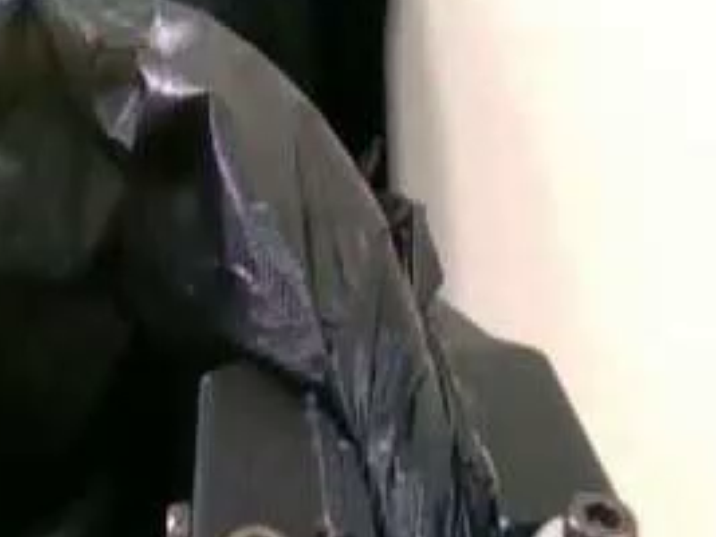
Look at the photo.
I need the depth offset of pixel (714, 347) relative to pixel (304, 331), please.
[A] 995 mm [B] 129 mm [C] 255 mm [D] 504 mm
C

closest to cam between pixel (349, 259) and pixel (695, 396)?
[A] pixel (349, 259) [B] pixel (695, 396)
A

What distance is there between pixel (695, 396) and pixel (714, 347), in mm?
17 mm

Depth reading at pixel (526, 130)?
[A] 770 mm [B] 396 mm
B

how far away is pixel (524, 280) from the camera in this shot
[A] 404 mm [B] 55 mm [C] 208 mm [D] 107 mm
A

